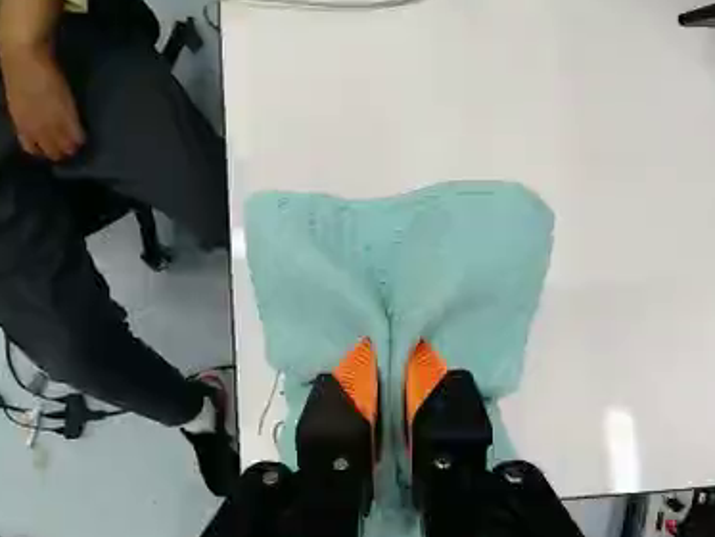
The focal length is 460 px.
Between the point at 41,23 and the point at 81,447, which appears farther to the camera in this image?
the point at 81,447

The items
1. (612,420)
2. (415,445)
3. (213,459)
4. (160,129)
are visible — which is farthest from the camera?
(213,459)

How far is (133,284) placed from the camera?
125.4 cm

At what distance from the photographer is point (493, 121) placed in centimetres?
42.3

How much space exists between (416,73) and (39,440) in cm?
135.4

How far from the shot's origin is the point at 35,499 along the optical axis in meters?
1.220

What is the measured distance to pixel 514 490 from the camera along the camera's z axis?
11.5 cm

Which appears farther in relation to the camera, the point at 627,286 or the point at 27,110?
the point at 27,110

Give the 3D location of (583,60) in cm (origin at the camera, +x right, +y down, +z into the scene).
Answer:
(21.5, -19.8, 42.2)

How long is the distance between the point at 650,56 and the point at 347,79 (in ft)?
0.946

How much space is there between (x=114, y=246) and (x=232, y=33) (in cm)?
98.1

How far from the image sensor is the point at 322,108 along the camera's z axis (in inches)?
17.39

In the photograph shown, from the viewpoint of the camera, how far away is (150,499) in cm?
118.7

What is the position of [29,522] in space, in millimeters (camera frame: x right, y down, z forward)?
(-846, 658, 1215)

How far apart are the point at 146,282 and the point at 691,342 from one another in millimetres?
1216

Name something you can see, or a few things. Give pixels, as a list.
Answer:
- towel (411,250)

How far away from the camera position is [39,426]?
48.70 inches

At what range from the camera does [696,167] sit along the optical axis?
399 millimetres
